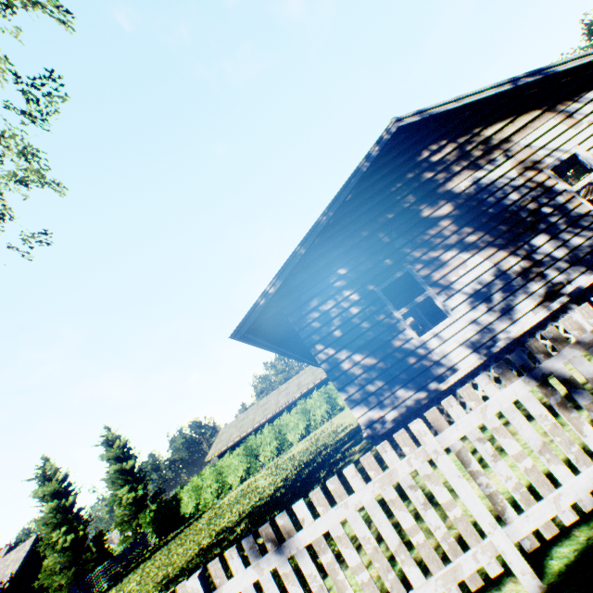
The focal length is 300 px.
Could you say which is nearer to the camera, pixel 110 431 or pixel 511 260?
pixel 511 260

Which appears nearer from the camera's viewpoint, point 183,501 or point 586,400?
point 586,400

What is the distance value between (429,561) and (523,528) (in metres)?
0.81

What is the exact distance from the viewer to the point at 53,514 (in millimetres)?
22672

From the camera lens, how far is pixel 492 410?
2645 millimetres

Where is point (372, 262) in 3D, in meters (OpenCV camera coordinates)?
(1.88, -0.83, 7.28)

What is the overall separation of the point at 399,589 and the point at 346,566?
231 cm

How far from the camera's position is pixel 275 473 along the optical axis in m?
17.5

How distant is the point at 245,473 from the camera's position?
87.5ft

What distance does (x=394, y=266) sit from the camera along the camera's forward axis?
23.5ft

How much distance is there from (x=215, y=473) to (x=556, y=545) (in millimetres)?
29734

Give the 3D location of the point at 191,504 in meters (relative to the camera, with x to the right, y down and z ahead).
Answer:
(-9.35, 18.49, 26.36)

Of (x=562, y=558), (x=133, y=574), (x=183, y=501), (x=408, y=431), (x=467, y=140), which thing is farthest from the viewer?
(x=183, y=501)

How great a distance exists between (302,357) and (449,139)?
11602 millimetres

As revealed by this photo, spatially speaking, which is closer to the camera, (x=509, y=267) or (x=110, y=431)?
(x=509, y=267)

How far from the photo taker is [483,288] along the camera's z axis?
6.69 m

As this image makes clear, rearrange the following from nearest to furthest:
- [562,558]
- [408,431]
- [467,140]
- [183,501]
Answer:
[562,558] → [408,431] → [467,140] → [183,501]

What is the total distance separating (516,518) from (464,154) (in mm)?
7959

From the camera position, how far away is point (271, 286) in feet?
22.7

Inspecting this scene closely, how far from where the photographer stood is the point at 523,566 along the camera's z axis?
7.55ft

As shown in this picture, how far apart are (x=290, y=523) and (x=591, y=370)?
3034mm

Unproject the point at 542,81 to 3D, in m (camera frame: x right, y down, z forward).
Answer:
(6.26, -5.48, 7.54)

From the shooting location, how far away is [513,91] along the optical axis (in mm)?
7617
